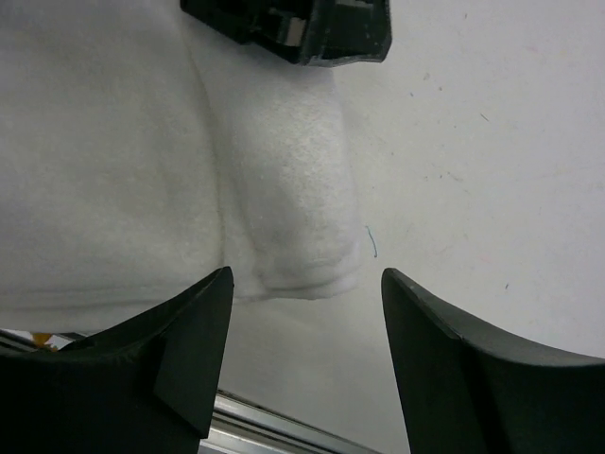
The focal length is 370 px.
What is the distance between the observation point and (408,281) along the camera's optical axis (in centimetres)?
12.7

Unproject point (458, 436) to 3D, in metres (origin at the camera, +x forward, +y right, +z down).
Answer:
(0.074, 0.030, 0.041)

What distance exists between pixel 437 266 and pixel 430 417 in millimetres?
214

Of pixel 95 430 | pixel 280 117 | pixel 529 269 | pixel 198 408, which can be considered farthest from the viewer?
pixel 529 269

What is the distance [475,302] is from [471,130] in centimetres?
14.1

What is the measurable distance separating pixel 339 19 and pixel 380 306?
0.193 m

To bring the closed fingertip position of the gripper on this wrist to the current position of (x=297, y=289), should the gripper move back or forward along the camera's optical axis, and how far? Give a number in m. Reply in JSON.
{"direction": "forward", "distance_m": 0.050}

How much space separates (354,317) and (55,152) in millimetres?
207

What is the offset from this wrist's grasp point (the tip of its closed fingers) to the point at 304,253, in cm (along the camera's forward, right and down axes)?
(4.0, -0.1, -0.8)

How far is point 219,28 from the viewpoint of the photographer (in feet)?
0.473

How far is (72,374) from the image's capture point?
0.049 meters

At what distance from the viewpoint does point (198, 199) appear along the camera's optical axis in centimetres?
20.5

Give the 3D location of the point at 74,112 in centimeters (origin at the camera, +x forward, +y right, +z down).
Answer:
(18.6, -12.0, -6.1)

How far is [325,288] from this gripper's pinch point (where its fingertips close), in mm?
49

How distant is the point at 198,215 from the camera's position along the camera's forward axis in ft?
0.676

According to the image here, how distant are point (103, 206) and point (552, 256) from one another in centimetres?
35.9

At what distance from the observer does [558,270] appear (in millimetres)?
337

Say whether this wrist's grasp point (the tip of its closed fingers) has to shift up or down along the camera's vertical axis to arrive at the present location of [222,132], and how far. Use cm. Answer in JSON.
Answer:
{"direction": "up", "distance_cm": 7.0}

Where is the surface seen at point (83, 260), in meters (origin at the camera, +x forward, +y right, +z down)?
(0.196, -0.121, 0.015)

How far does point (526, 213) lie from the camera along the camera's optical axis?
1.056 feet

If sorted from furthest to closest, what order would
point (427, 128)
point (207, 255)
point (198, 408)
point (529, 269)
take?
point (529, 269) → point (427, 128) → point (207, 255) → point (198, 408)

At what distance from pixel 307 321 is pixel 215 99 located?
15.2 cm

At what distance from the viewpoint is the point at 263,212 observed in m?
0.193

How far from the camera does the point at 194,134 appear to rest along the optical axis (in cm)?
20.0

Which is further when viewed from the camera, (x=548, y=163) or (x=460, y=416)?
(x=548, y=163)

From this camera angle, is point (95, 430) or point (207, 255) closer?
point (95, 430)
